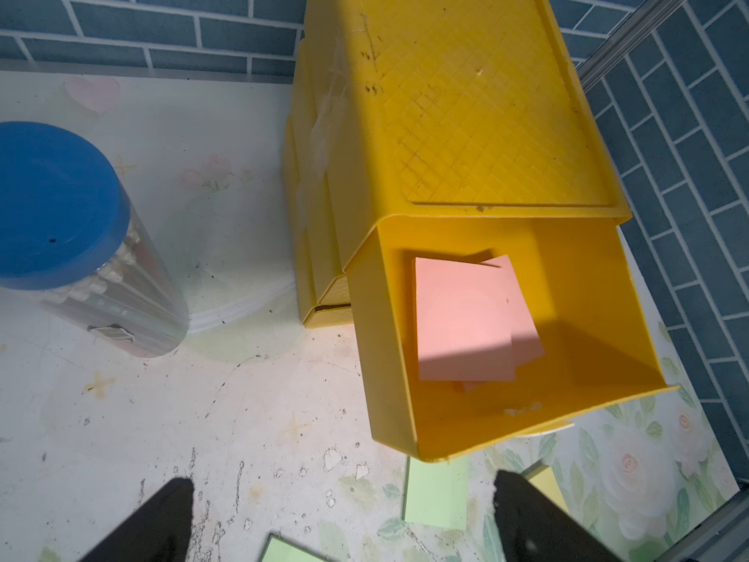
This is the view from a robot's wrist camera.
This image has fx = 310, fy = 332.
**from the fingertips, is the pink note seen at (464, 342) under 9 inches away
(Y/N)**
Y.

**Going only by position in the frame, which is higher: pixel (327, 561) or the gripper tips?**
The gripper tips.

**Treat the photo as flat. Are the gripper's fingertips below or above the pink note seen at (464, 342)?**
Below.

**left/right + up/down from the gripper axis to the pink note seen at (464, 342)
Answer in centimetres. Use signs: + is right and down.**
[8.0, 3.0]

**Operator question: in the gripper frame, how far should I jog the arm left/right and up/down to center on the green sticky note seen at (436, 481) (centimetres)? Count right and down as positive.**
[10.3, 23.9]

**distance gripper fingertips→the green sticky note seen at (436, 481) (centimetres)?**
30.9

